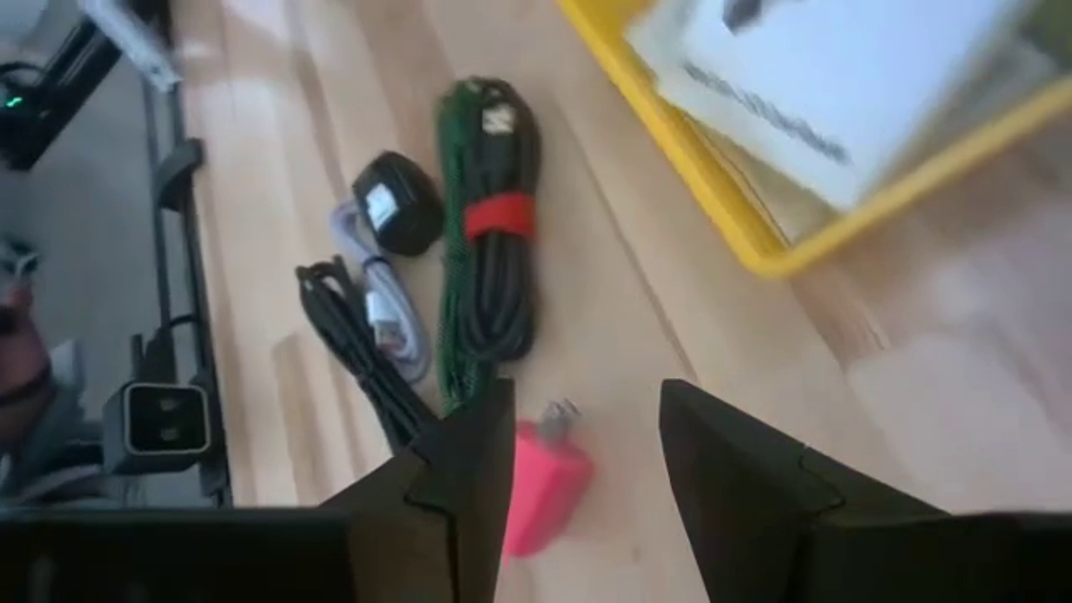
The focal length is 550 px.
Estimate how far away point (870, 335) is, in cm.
17.8
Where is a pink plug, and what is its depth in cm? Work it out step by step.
Location: (545, 483)
Endpoints: (545, 546), (561, 401)
Size in the image = √((561 - 545)² + (546 - 401)²) = 146 px
Real size ≈ 5.6 cm
Depth = focal length · real size / size in the image = 550 · 5.6 / 146 = 21.1 cm
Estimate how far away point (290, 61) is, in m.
0.383
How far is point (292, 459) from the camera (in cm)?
30.1
